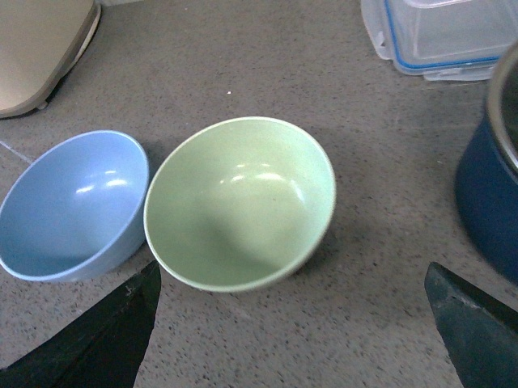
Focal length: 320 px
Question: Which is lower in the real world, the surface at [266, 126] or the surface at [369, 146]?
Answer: The surface at [369, 146] is lower.

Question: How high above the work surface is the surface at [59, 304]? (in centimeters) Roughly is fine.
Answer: It's 0 cm up.

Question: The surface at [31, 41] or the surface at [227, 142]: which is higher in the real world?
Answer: It's the surface at [31, 41].

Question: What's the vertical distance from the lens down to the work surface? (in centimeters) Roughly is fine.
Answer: It's 23 cm up.

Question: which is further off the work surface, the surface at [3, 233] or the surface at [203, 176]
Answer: The surface at [3, 233] is higher.

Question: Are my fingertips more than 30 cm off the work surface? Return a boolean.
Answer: False.

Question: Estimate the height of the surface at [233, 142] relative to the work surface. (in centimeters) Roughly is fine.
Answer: It's 4 cm up.

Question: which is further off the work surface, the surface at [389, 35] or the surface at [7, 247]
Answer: The surface at [7, 247] is higher.

